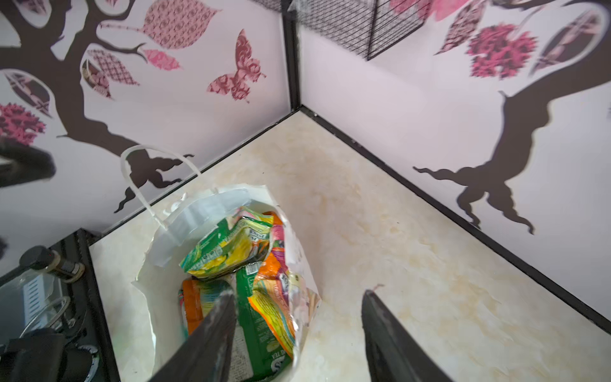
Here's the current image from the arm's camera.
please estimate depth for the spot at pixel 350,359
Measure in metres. ~0.383m
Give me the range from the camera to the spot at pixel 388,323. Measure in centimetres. ~7.5cm
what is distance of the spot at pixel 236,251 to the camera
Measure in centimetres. ~31.0cm
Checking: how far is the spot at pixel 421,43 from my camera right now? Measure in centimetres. ~42.0cm
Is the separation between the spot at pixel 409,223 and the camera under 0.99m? Yes
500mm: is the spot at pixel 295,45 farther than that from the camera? Yes
